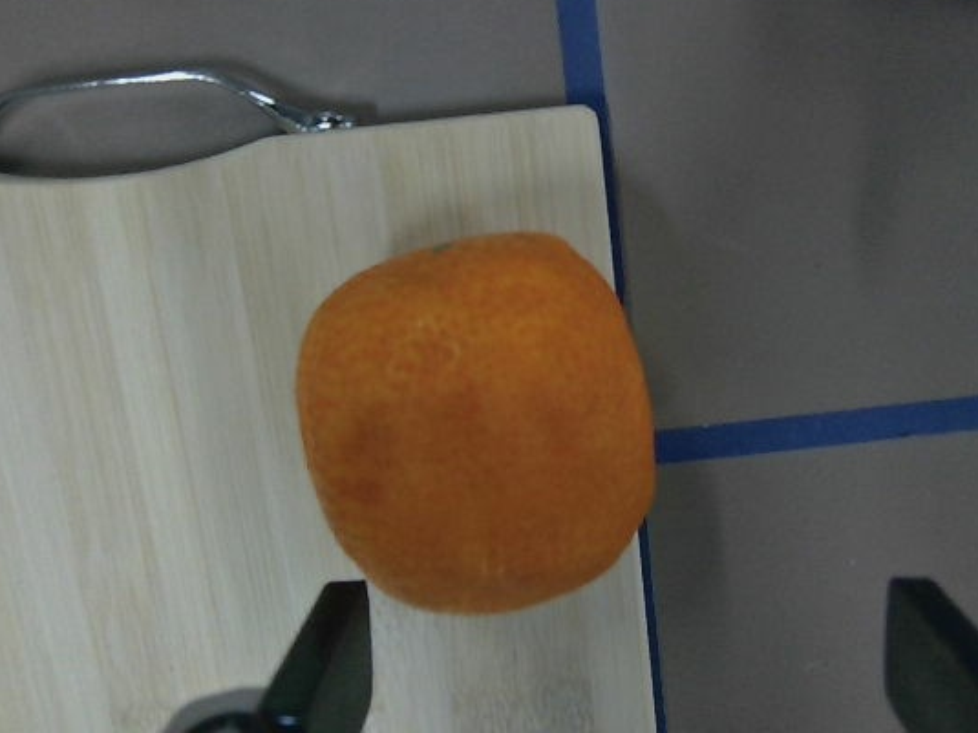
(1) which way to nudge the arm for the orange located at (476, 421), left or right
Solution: left
